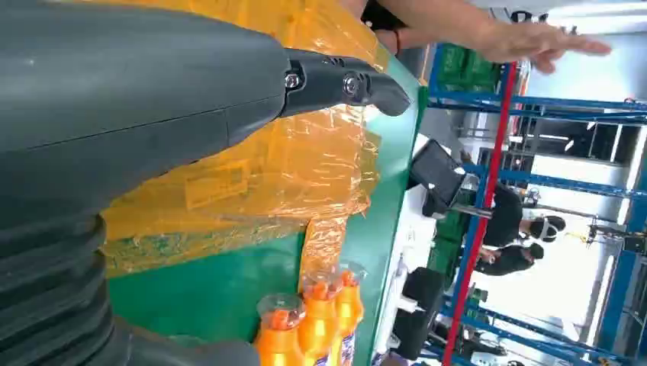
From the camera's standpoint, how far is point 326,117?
49.4cm

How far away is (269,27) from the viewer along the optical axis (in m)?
0.357

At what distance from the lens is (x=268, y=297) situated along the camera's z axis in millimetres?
450

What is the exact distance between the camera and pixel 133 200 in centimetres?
26.0

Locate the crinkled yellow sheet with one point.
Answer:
[252,175]

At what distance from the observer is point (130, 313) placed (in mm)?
278
